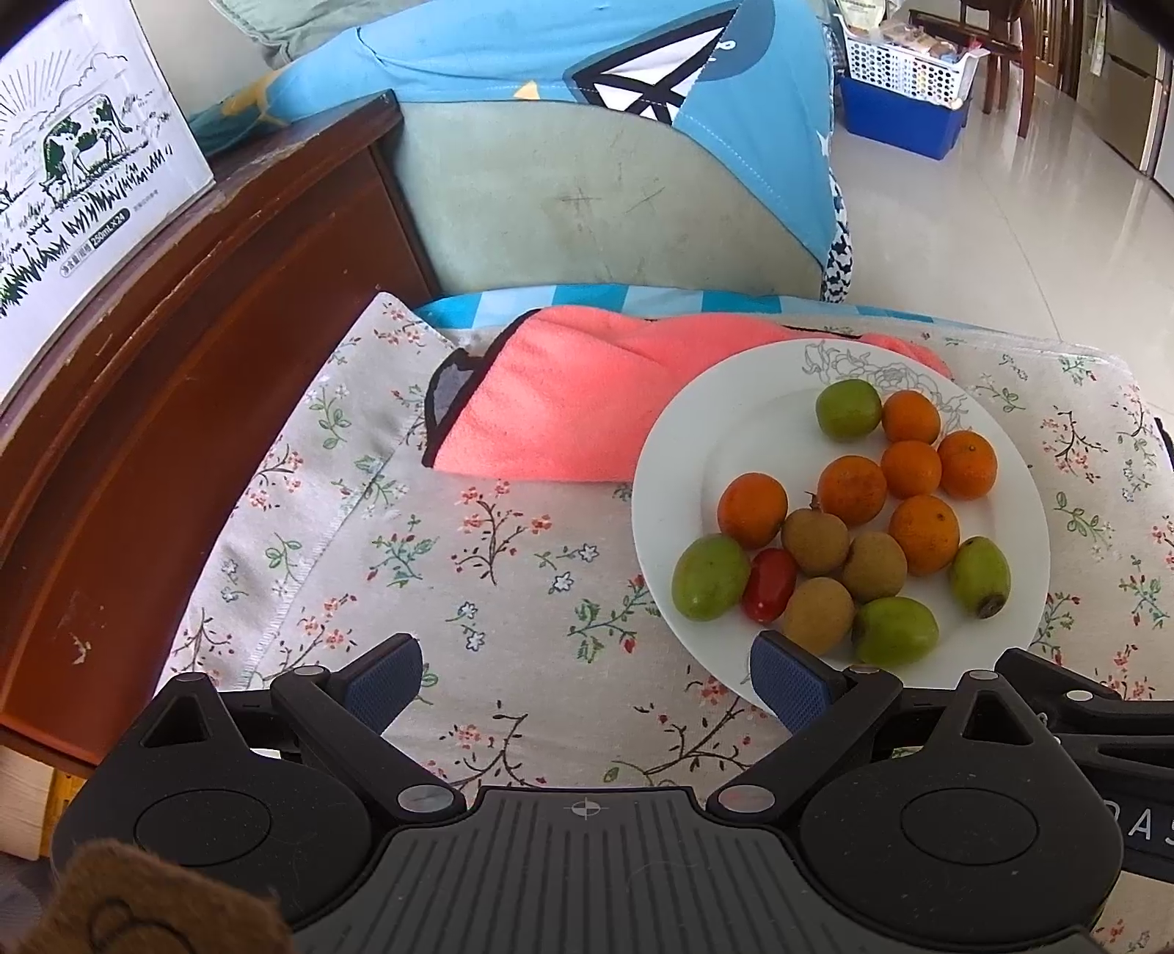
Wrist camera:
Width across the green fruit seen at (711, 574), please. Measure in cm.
2.7cm

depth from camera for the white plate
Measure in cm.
26.5cm

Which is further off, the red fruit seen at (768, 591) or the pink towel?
the pink towel

